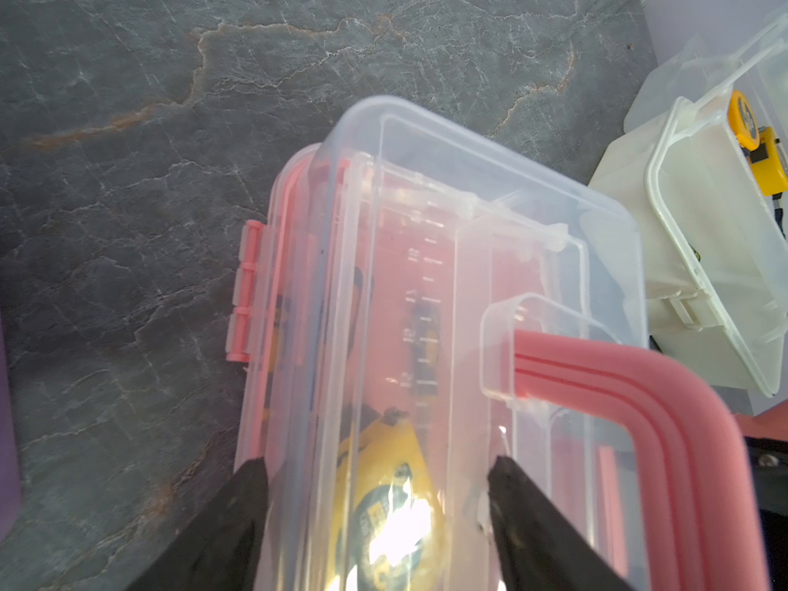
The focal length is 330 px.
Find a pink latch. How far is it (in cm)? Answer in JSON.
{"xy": [237, 339], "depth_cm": 16.9}
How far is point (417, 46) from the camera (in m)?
0.27
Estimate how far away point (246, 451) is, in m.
0.15
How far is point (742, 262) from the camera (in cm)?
36.9
